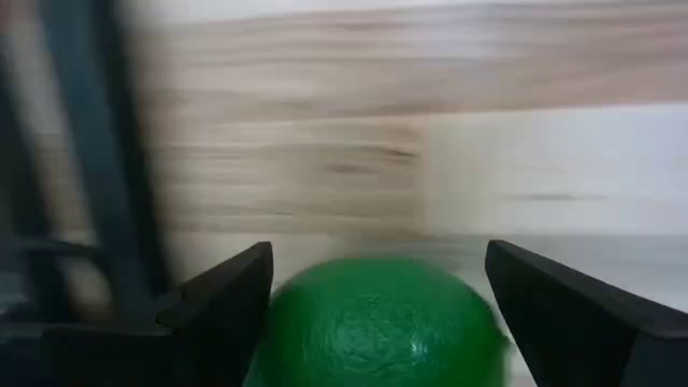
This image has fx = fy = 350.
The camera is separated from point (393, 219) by 13.3 cm.
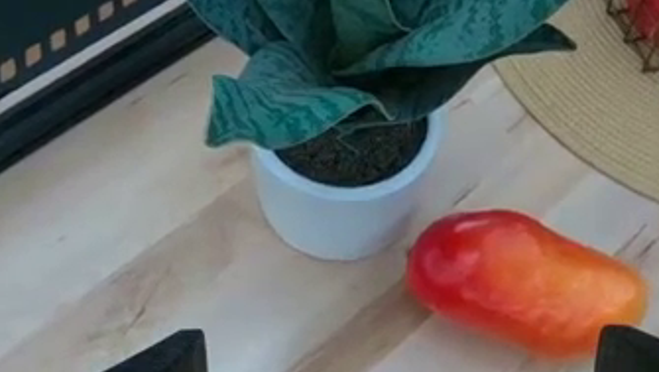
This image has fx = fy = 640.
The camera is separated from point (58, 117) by 38.3 cm.
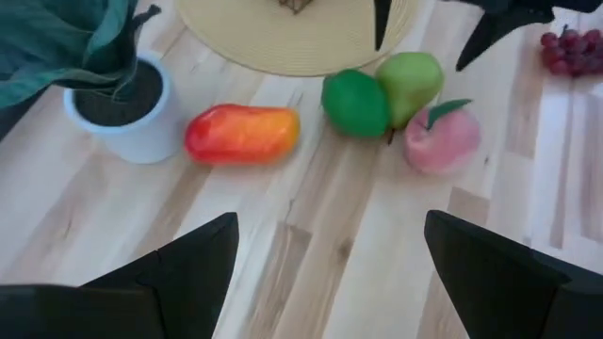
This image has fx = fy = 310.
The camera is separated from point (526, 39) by 45.1 cm.
